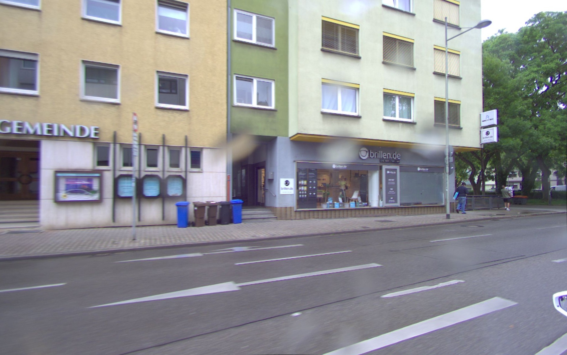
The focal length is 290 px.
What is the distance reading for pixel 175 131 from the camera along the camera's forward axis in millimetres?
11854

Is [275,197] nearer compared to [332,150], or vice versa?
[275,197]

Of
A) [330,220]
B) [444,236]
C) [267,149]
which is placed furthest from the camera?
[267,149]

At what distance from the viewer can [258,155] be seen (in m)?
16.4

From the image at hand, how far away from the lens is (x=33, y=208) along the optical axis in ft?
39.3

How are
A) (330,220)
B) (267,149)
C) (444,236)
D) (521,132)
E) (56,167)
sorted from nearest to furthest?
(444,236) < (56,167) < (330,220) < (267,149) < (521,132)

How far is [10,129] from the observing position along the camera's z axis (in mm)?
9815

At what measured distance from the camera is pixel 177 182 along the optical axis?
11.9 meters

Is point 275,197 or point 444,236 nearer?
point 444,236

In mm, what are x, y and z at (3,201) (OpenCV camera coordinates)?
(-11741, 886, 12090)

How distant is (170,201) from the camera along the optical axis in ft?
38.7

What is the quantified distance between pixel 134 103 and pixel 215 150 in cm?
350

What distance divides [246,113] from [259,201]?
17.9 feet

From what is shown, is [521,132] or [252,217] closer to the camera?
[252,217]

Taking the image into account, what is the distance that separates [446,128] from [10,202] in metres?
21.4

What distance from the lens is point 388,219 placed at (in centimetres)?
1365

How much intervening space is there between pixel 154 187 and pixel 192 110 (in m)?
3.40

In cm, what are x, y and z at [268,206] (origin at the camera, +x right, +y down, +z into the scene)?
(-85, 124, 1417)

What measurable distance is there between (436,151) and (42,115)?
19.3m

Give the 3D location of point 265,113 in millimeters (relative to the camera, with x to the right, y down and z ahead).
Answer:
(-959, -2946, 13535)

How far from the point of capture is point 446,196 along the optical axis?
1475 centimetres

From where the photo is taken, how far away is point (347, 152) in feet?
50.0

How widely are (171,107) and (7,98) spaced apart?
5.16 m
